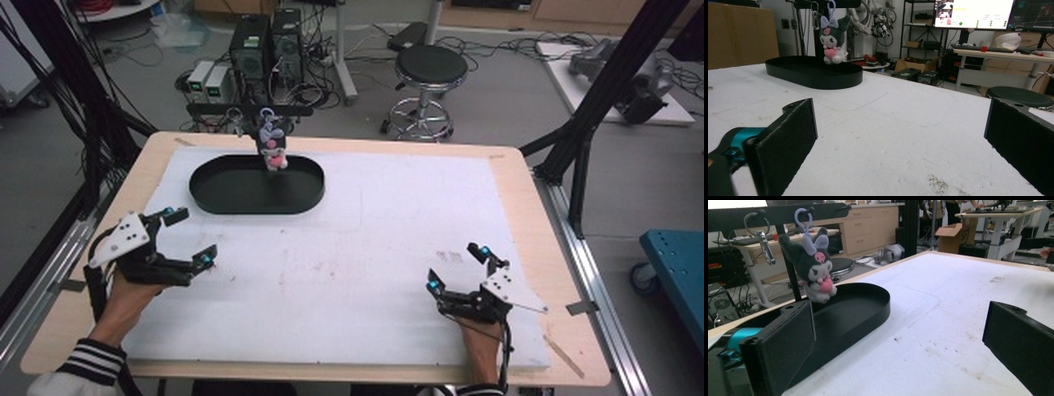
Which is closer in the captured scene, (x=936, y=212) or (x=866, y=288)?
(x=866, y=288)

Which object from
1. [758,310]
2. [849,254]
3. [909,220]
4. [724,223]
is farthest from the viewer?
[849,254]

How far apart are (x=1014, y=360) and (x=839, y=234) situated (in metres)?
2.967

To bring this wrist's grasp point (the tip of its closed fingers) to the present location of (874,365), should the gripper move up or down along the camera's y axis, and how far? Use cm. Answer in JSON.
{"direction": "down", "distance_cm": 8.4}

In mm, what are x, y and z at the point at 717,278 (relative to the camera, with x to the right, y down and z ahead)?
(-1898, -212, 2041)

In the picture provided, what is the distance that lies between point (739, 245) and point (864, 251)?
216.2cm

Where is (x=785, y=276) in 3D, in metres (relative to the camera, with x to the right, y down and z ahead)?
(-1.213, -0.264, 2.239)

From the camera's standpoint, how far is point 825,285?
313 mm

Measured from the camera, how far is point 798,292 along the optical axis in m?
0.324

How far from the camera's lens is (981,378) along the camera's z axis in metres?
0.208

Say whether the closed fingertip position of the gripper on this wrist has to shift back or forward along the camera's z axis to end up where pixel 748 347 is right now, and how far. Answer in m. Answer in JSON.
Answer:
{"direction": "back", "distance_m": 0.060}

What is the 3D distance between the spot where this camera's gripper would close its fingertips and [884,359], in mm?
151

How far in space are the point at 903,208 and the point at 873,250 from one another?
102.6cm

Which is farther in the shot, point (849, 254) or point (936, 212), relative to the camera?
point (936, 212)

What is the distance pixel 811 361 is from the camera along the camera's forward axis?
0.711 feet

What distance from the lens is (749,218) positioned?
9.08 inches

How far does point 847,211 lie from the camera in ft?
1.071

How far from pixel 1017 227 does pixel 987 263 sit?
2.405 m

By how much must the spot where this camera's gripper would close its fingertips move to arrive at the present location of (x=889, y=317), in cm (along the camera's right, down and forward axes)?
(0.6, 3.2, 21.6)

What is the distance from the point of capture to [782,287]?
2.110m

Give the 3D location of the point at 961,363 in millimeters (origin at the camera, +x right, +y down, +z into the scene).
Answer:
(106, 86, 229)

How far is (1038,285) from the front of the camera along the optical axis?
41.6 centimetres

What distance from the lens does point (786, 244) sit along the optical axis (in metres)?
0.271

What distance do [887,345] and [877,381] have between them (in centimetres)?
6.2

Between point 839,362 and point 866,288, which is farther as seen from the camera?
point 866,288

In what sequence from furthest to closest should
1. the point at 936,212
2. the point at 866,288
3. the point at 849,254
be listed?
the point at 936,212 > the point at 849,254 > the point at 866,288

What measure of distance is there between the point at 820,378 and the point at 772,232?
1656 mm
